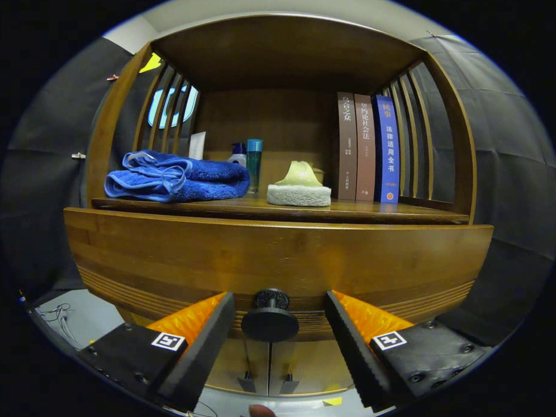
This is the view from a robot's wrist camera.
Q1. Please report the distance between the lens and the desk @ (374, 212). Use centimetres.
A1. ~17.0 centimetres

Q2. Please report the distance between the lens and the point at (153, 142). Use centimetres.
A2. ~31.8 centimetres

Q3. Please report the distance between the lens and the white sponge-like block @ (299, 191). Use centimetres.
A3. ~19.5 centimetres

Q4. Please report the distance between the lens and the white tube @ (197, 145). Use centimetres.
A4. ~43.1 centimetres

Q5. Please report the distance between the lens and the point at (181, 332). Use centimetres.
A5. ~7.6 centimetres

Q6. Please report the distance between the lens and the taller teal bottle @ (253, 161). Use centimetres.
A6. ~43.4 centimetres

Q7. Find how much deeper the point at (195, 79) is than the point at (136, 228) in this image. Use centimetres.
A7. ~24.8 centimetres

